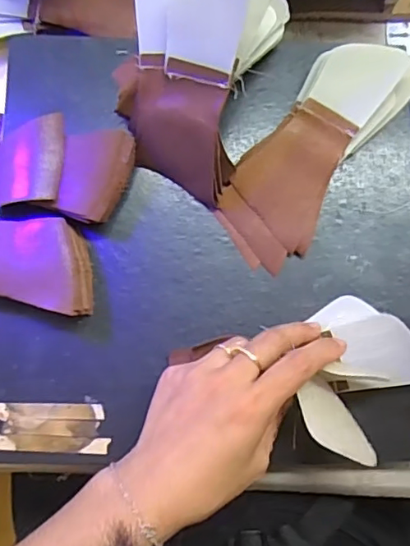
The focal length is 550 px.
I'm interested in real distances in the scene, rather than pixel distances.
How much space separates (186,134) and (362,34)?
18.8 centimetres

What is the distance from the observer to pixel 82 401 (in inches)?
14.66

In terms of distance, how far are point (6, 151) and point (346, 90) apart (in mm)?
237

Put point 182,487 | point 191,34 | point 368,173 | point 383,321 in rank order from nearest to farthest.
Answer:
point 182,487, point 191,34, point 383,321, point 368,173

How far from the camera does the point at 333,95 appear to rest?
0.375 meters

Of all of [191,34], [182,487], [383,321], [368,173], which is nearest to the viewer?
[182,487]

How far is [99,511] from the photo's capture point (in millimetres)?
301

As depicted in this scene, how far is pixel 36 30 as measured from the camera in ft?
1.336

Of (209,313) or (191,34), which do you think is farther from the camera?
(209,313)

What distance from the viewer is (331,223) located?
0.390 m

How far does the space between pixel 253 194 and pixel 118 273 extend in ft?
0.361

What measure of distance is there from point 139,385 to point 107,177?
142mm

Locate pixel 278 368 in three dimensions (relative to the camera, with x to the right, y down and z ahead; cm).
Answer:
(4.1, 5.4, 30.8)

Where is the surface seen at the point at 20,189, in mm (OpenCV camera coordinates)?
(-123, -56, 364)

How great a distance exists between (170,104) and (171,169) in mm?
47

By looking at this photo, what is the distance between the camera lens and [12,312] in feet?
1.226

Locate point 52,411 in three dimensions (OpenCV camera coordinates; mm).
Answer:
(-102, 93, 372)

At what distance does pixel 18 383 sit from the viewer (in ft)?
1.219

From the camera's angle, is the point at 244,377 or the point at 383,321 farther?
the point at 383,321

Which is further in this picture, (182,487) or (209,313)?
(209,313)

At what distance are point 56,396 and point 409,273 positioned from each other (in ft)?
0.855

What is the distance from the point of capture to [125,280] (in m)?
0.382

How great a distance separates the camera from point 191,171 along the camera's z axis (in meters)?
0.372
